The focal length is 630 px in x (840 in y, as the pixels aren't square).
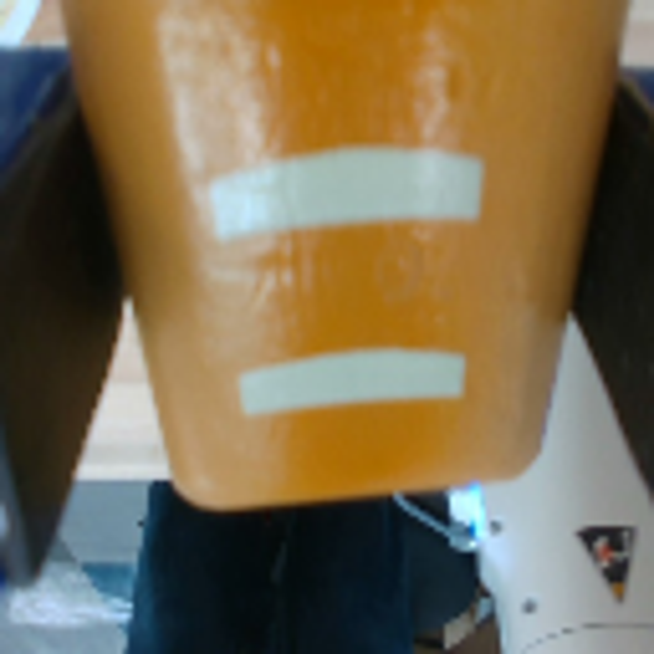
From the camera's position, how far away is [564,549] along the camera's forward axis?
1.334 ft
